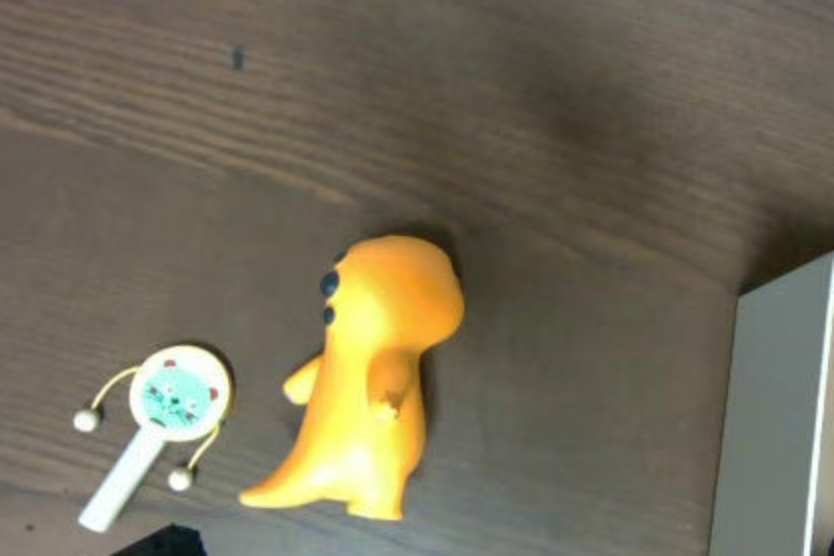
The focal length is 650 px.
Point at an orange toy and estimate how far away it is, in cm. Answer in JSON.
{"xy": [391, 287], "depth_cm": 30.7}
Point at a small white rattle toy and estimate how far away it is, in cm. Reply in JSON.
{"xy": [183, 385], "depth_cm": 34.2}
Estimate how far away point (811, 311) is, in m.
0.29
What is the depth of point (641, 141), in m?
0.40
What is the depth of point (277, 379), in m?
0.35
